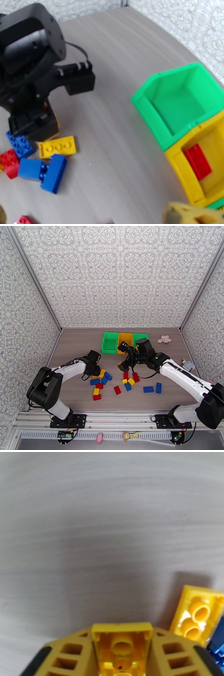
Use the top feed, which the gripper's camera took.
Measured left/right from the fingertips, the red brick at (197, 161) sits one hundred ninety-seven millimetres right.
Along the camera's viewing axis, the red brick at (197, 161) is two hundred seventy-six millimetres out.
